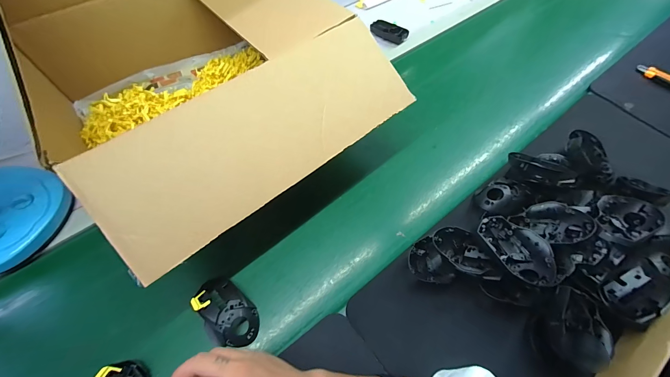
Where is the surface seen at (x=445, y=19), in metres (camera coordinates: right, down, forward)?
(0.341, -0.520, 0.879)

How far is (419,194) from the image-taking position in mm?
572

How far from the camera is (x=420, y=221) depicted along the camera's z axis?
53.8cm

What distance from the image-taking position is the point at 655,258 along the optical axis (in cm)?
40.2

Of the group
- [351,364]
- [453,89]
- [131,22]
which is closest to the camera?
[351,364]

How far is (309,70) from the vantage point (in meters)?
0.457

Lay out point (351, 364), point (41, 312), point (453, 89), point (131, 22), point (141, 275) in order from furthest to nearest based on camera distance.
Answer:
point (453, 89), point (131, 22), point (41, 312), point (351, 364), point (141, 275)

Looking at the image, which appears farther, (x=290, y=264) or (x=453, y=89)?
(x=453, y=89)

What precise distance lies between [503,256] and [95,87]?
0.861 metres

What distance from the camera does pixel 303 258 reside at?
0.502 m

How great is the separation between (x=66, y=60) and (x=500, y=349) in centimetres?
90.3

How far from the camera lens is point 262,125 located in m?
0.419

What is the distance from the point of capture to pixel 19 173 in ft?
1.681

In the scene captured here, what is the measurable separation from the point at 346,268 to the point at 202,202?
0.255 metres

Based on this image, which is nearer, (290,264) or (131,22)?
(290,264)

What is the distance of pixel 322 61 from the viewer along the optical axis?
0.466 metres

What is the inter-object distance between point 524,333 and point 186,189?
527 millimetres

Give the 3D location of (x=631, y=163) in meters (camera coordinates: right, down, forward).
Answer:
(0.676, -0.058, 0.652)

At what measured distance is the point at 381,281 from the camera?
477mm

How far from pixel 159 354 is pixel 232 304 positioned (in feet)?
0.416

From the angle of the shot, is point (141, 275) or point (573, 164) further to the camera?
point (573, 164)

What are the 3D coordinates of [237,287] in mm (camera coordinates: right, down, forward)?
(-159, 162, 466)

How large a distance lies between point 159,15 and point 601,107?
1041mm
